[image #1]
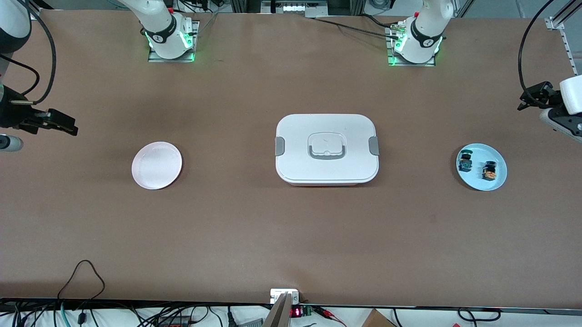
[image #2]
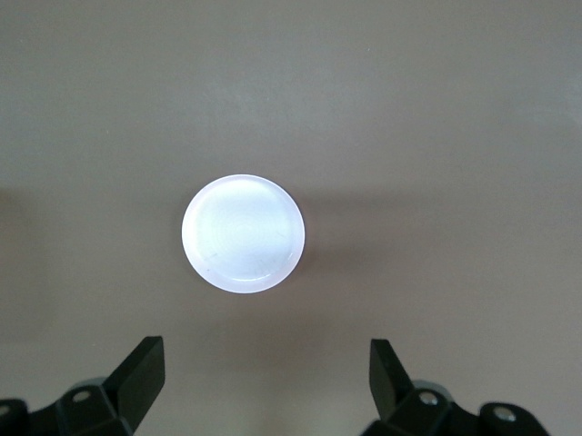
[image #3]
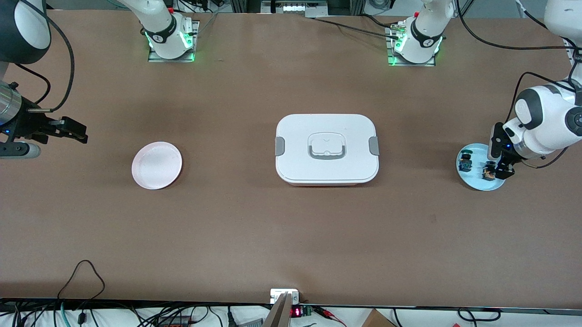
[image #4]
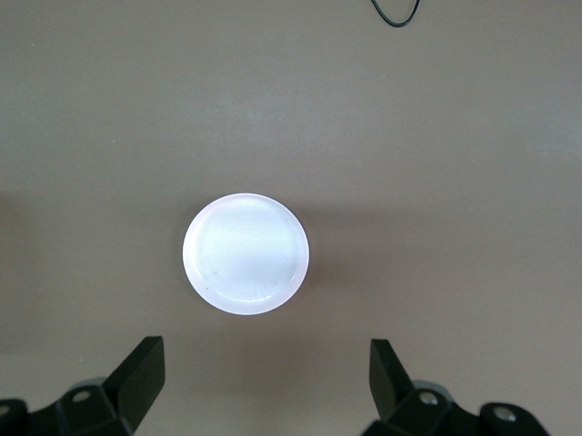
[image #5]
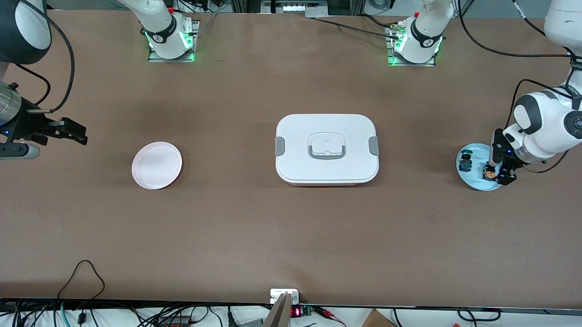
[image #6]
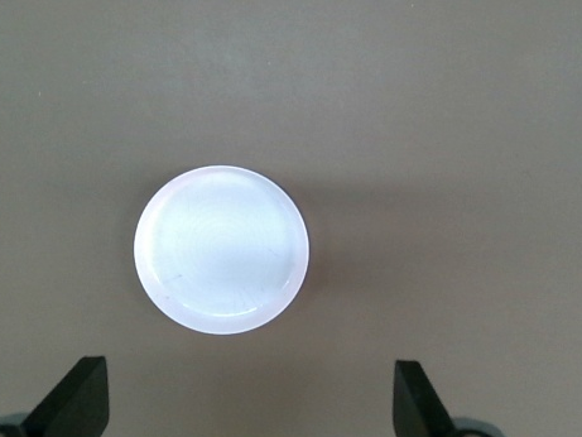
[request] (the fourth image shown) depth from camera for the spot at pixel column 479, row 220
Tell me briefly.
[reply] Approximately 21.0 inches.
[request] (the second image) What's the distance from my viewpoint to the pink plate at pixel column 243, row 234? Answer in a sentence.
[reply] The depth is 21.4 inches.
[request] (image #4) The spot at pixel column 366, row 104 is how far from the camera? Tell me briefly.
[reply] Roughly 19.7 inches from the viewpoint.
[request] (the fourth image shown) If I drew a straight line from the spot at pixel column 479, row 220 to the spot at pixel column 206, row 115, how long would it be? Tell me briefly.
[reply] ~17.1 inches
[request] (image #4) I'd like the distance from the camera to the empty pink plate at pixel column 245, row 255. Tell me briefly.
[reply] Close to 20.9 inches.
